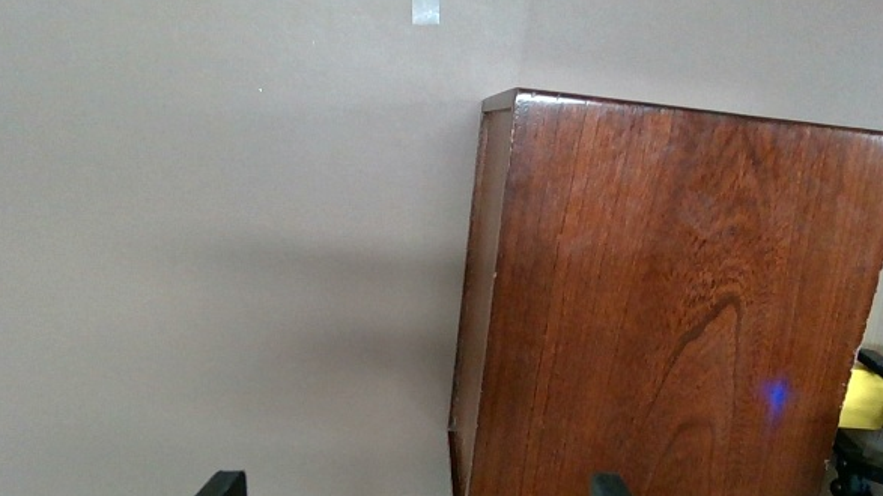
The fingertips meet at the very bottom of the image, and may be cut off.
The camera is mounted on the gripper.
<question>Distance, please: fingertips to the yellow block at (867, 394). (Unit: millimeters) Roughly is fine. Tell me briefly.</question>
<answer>438mm in a straight line.</answer>
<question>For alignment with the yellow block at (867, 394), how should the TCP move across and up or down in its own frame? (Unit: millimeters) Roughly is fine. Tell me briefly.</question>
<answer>Move the gripper 330mm to the right and 62mm down.</answer>
